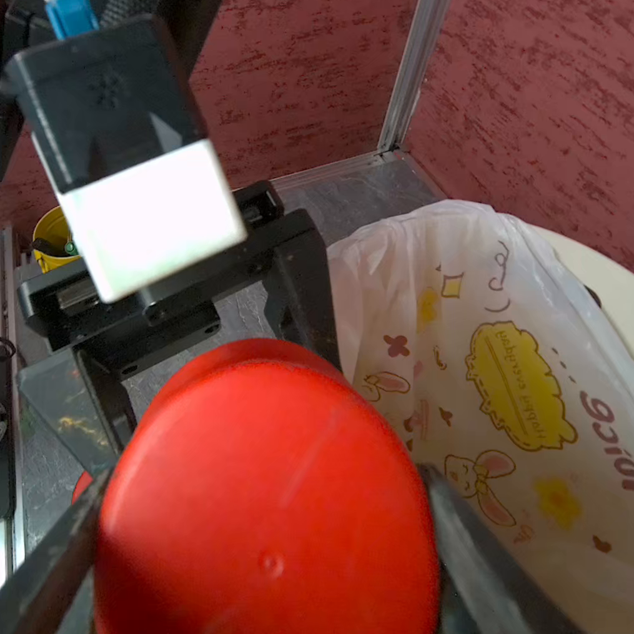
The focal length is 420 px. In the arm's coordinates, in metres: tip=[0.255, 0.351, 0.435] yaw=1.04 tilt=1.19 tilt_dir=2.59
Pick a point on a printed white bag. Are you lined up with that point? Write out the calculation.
Printed white bag: at (511, 344)
Spot straight below the gripper: (262, 497)
Offset right in the image ≈ 0.205 m
Offset up in the image ≈ 0.149 m
Image right, in the arm's axes = (cos(yaw), sin(yaw)) = (cos(1.04), sin(1.04)) = (0.506, 0.862)
Image up, in the arm's axes = (-sin(yaw), cos(yaw)) = (-0.862, 0.506)
Move = offset right × image right + offset up × image up = 0.205 × (0.506, 0.862) + 0.149 × (-0.862, 0.506) = (-0.025, 0.252) m
Goal = tip + move = (0.255, 0.351) + (-0.025, 0.252) = (0.230, 0.603) m
Length of the move = √((-0.025)² + 0.252²) = 0.253 m
Lined up (within 0.02 m)? 0.253 ≥ 0.02, so no
